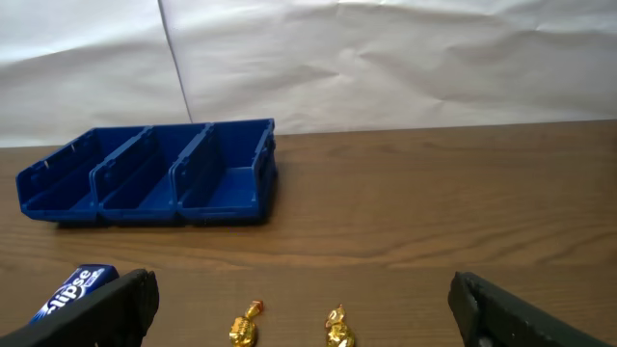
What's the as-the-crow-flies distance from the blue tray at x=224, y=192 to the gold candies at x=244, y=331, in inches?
About 9.0 in.
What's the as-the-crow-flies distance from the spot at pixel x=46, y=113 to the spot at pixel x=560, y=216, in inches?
About 34.2 in.
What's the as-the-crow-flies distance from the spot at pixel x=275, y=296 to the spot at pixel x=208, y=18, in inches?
About 17.3 in.
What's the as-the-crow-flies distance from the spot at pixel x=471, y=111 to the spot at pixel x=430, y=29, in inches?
About 6.8 in.
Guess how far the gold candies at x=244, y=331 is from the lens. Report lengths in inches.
About 10.1 in.
